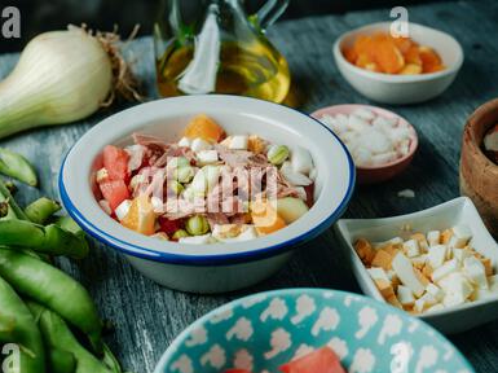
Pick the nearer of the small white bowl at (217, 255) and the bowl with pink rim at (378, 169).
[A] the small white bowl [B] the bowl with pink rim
[A]
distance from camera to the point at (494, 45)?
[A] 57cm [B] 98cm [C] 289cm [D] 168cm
[B]
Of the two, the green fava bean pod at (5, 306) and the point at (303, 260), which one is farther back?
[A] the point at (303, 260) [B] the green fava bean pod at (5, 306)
[A]
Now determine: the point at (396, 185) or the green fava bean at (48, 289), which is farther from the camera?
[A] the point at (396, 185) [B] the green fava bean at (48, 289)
[A]
